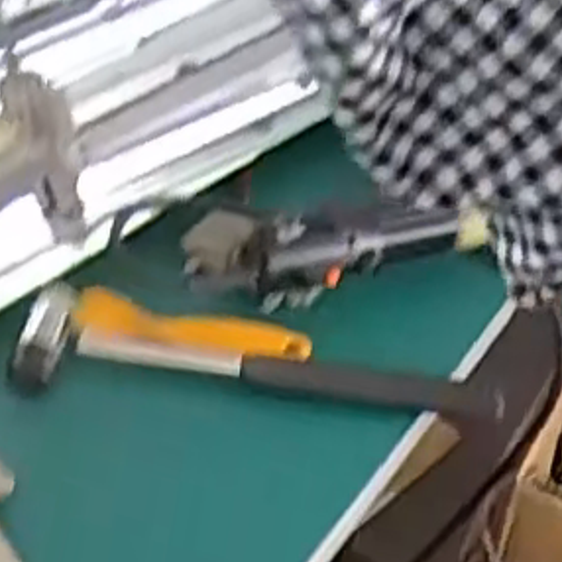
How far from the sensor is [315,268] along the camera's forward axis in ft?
2.04

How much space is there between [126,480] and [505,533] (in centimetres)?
23.5

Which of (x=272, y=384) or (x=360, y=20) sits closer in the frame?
(x=360, y=20)

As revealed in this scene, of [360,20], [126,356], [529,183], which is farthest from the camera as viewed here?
[126,356]

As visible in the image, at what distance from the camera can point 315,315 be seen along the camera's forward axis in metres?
0.64

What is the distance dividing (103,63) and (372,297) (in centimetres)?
23.1

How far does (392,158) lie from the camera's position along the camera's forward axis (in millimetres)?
322

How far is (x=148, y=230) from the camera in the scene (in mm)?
661

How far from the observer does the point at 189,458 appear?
609mm

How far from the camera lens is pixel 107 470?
0.60m

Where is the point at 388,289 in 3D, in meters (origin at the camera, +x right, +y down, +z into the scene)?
(0.059, 0.005, 0.634)

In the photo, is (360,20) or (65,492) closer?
(360,20)

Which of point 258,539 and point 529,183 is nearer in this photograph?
point 529,183

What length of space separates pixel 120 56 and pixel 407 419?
290 mm

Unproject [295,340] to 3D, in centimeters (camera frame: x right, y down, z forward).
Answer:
(0.8, 3.1, 60.6)

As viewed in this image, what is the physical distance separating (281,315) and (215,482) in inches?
3.85

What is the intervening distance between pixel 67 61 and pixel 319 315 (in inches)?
9.27

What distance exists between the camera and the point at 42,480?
0.59 metres

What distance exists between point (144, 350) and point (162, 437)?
0.05 m

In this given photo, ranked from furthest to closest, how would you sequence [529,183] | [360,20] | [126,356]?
[126,356]
[529,183]
[360,20]

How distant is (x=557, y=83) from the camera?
0.962 ft

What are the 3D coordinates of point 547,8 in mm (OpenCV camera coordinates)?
(67, -68, 288)

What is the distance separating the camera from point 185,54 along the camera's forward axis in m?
0.69
